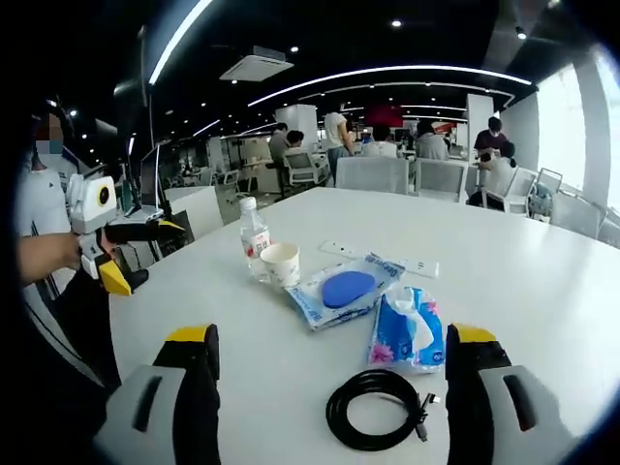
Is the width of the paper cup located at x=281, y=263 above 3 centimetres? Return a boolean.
True
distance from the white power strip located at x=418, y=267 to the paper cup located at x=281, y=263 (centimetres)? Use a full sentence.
The white power strip located at x=418, y=267 and the paper cup located at x=281, y=263 sit about 29.7 centimetres from each other.
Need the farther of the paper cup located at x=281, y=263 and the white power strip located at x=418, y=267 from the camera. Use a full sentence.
Given the paper cup located at x=281, y=263 and the white power strip located at x=418, y=267, the farther one from the lens is the white power strip.
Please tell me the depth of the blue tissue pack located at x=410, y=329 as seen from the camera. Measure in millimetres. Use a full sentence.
The blue tissue pack located at x=410, y=329 is at a depth of 233 millimetres.
